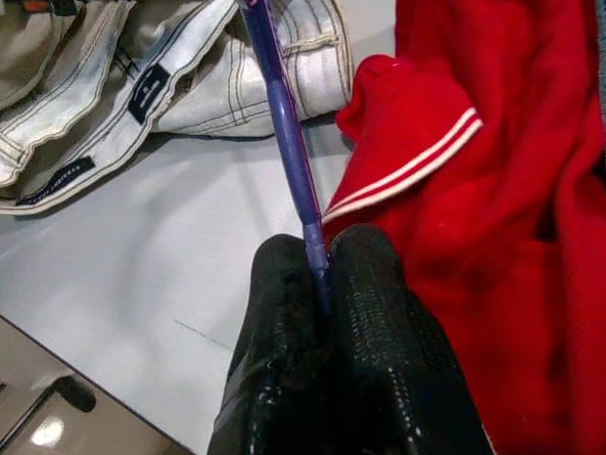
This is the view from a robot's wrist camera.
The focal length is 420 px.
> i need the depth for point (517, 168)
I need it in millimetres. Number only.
144
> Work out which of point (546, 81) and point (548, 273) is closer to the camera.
point (548, 273)
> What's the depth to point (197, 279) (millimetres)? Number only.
195
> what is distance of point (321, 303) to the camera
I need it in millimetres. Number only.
77
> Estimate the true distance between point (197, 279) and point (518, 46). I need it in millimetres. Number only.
174
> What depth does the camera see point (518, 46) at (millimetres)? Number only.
171
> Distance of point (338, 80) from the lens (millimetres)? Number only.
222
